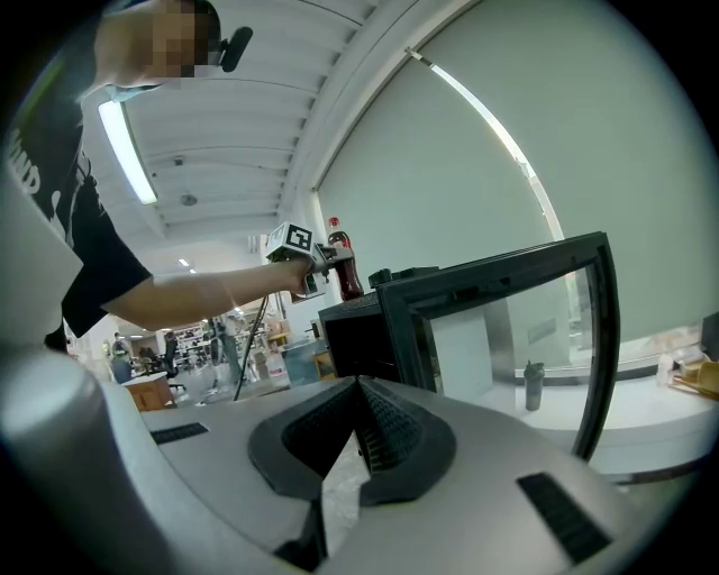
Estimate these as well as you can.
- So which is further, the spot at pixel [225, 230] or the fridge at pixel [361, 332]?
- The spot at pixel [225, 230].
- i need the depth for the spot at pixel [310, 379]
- About 1.51 m.
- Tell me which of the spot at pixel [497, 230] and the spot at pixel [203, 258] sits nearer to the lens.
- The spot at pixel [497, 230].
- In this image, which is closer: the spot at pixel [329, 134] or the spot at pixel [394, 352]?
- The spot at pixel [394, 352].
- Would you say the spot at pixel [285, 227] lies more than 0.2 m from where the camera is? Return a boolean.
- True
